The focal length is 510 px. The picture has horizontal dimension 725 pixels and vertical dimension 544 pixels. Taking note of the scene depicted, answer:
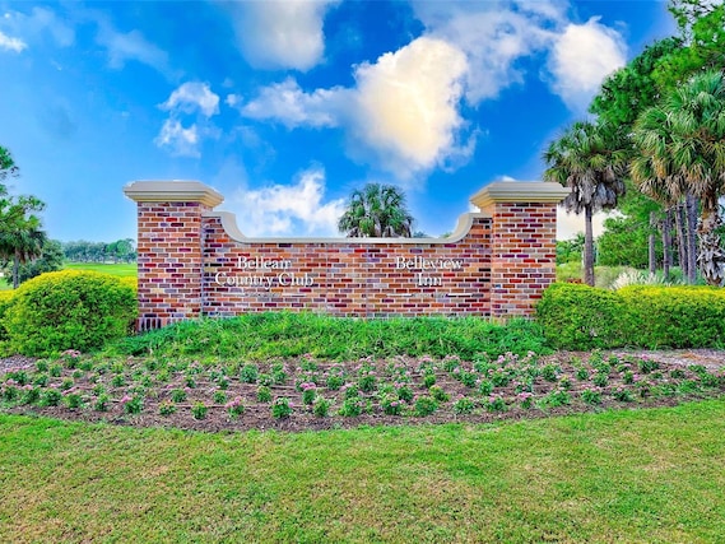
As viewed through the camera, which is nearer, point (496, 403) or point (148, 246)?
point (496, 403)

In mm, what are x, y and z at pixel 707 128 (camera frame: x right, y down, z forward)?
(9034, -3771, 13591)

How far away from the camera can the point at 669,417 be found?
14.5 ft

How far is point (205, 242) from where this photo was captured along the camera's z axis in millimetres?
8243

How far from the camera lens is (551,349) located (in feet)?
23.6

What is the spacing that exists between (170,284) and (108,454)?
15.6 ft

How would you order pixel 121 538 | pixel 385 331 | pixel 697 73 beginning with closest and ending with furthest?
pixel 121 538, pixel 385 331, pixel 697 73

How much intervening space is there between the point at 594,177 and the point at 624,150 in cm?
181

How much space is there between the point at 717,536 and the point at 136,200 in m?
7.89

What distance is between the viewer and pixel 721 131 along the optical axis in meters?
13.4

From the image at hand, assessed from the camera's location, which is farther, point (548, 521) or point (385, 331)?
point (385, 331)

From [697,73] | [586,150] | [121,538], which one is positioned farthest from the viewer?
[586,150]

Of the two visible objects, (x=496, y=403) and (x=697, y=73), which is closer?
(x=496, y=403)

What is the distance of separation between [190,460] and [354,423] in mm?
1298

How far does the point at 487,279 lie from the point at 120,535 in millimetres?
6875

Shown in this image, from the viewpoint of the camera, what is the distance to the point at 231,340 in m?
6.83

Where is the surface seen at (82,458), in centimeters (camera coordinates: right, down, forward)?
(-196, 130, 348)

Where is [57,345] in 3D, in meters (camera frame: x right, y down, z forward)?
(-4.12, 1.00, 6.74)

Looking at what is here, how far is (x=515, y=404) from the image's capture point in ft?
15.1

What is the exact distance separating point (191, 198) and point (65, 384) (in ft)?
12.1

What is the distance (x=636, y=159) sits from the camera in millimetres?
16537

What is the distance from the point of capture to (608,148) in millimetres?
25112

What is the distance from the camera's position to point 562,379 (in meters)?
5.32
